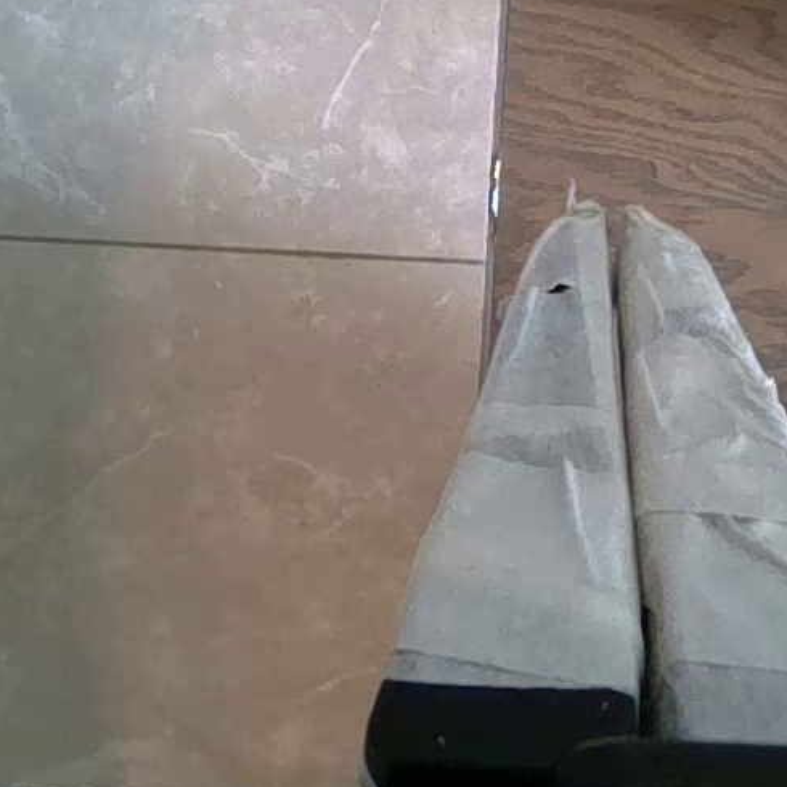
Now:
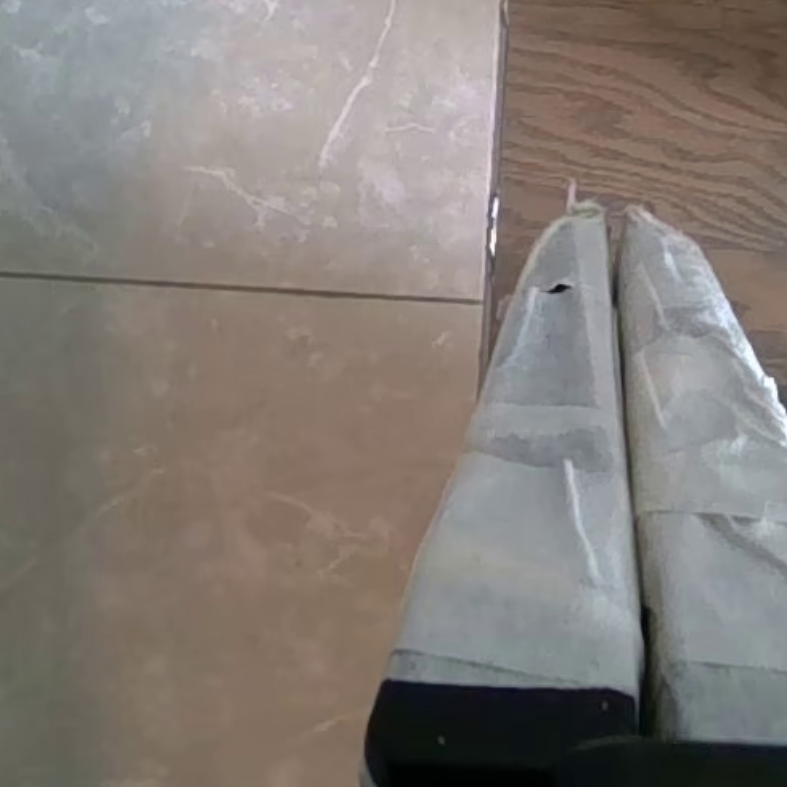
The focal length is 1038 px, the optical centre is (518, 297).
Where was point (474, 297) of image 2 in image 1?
[477, 258]
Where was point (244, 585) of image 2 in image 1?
[249, 545]
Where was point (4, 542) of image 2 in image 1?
[10, 503]
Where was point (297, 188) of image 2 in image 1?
[301, 150]
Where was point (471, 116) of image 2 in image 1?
[473, 78]
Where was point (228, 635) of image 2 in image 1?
[233, 594]
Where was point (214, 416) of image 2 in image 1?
[218, 377]
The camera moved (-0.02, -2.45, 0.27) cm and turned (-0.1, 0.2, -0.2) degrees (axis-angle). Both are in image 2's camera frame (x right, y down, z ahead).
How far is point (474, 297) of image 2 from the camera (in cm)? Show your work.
In image 1: (477, 258)
Lens distortion: small
Corrected for the turn = (477, 258) rotated by (0.1, -0.2, 0.2) degrees = (474, 256)
Disparity in y = 256 - 297 = -41 px
Pixels from centre = 256 - 297 = -41 px
Depth = (focal length · move down - pixels from centre · move ahead) / disparity = (1038 · (-2.45) - (-41) · 0.27) / (-41) = (-2543.1 - (-11.07)) / (-41) = -2532.03 / (-41) = 61.8 cm
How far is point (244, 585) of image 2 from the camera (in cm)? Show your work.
In image 1: (249, 545)
Lens distortion: small
Corrected for the turn = (249, 545) rotated by (0.1, -0.2, 0.2) degrees = (244, 542)
Disparity in y = 542 - 585 = -43 px
Pixels from centre = 542 - 297 = 245 px
Depth = (focal length · move down - pixels from centre · move ahead) / disparity = (1038 · (-2.45) - 245 · 0.27) / (-43) = (-2543.1 - 66.15) / (-43) = -2609.25 / (-43) = 60.7 cm
